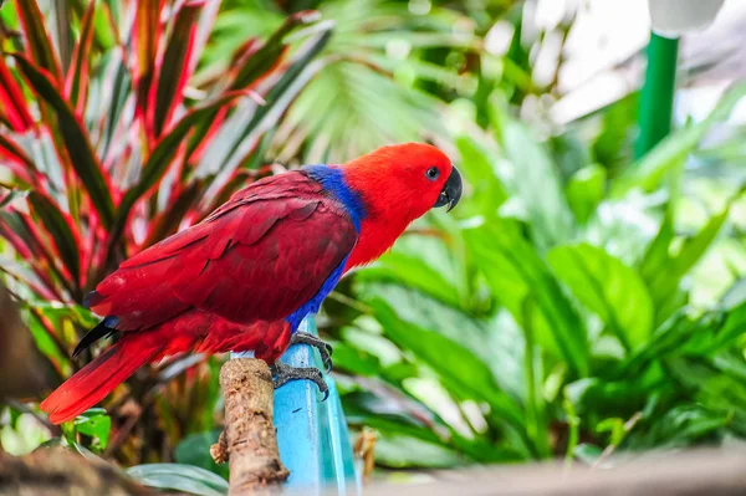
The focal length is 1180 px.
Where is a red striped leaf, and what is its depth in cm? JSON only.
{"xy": [73, 141], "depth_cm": 118.1}
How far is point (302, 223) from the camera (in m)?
1.101
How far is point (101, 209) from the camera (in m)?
1.217
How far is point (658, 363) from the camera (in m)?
1.489
